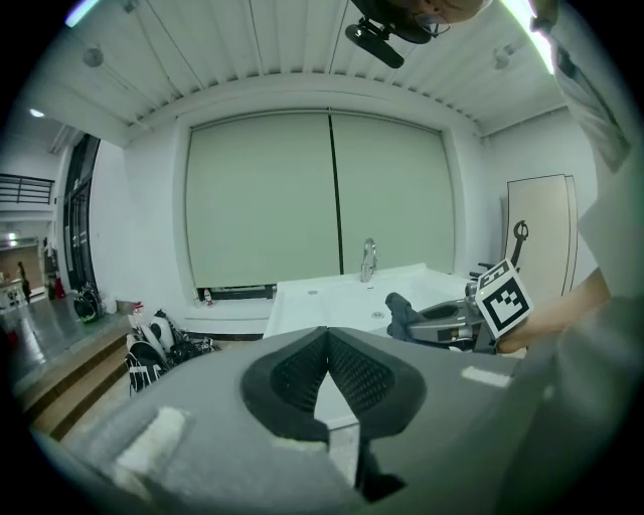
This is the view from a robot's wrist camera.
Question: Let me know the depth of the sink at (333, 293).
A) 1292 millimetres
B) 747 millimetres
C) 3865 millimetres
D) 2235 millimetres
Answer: B)

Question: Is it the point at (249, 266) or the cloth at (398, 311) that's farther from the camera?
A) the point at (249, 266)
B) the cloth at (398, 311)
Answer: A)

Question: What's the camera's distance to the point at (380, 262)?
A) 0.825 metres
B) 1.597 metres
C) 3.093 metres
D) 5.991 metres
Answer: B)

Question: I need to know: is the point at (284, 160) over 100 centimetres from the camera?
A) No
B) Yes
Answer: B)

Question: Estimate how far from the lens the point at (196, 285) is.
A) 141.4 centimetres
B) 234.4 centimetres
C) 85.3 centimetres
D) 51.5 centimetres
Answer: A)

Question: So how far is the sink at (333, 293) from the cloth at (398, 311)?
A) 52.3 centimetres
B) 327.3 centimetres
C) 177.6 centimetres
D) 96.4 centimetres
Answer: A)

